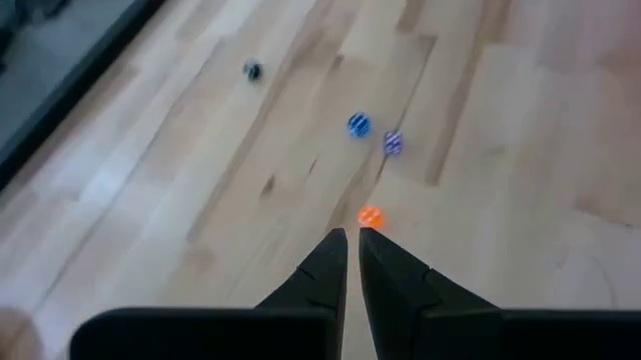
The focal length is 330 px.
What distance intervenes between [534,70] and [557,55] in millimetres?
26

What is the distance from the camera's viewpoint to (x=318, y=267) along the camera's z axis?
0.243ft

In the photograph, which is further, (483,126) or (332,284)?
(483,126)

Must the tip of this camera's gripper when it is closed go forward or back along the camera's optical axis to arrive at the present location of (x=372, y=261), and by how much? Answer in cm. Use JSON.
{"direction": "back", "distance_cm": 2.4}

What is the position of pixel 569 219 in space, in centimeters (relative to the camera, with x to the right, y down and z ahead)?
(16.6, 2.5, 21.7)

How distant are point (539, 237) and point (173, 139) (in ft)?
1.051

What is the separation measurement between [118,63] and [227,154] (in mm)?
222

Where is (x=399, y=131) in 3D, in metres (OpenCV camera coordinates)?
(0.064, -0.043, 0.273)

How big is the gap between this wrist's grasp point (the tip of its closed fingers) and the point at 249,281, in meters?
0.157

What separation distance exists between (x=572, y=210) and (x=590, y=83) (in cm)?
11.6

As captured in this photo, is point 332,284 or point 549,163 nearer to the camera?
point 332,284

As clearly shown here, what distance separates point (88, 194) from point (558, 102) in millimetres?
424

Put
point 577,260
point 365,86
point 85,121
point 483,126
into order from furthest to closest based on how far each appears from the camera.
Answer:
point 85,121 > point 365,86 > point 483,126 > point 577,260

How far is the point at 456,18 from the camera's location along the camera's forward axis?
0.317m

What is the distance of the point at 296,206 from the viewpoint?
261 millimetres

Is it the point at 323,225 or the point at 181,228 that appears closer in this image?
the point at 323,225

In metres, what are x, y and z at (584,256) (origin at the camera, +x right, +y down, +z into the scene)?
(0.167, 0.047, 0.205)

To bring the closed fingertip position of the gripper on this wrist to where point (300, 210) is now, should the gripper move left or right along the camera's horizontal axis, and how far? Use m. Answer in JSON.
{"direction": "left", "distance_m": 0.028}

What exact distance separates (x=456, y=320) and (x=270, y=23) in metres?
0.389

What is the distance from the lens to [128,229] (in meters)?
0.283

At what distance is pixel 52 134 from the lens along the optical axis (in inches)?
14.13

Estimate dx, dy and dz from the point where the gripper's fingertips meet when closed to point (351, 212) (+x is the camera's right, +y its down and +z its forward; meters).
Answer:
(0.011, 0.004, 0.140)

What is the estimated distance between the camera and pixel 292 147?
287mm

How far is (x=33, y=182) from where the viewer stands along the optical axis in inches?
13.03

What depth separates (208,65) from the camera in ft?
1.174

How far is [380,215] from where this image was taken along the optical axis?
0.242m

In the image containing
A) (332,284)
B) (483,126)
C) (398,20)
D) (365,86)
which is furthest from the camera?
(398,20)
